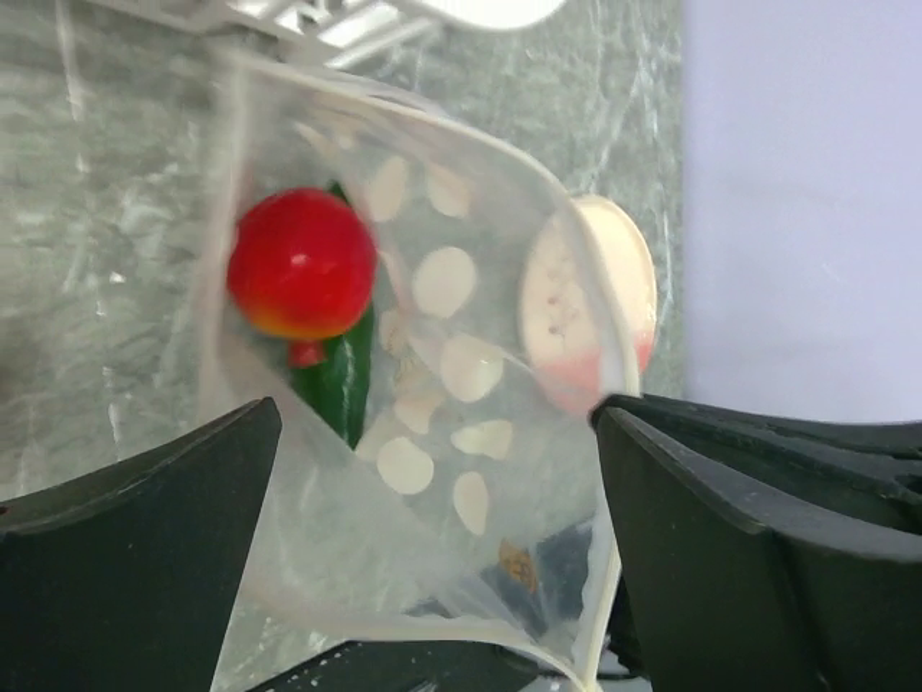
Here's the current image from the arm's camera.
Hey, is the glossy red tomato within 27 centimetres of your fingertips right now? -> yep
